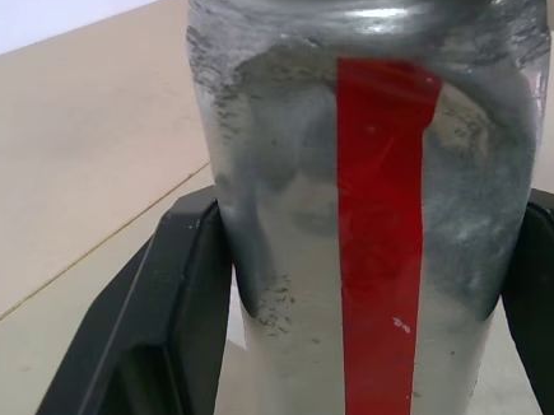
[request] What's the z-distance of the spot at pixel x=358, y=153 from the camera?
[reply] Roughly 6.1 centimetres from the viewpoint.
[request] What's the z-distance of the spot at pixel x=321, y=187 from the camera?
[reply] Roughly 6.4 centimetres from the viewpoint.
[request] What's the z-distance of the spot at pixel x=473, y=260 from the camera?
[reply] Roughly 7.1 centimetres from the viewpoint.
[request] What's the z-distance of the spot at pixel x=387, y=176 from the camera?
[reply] Roughly 6.2 centimetres from the viewpoint.
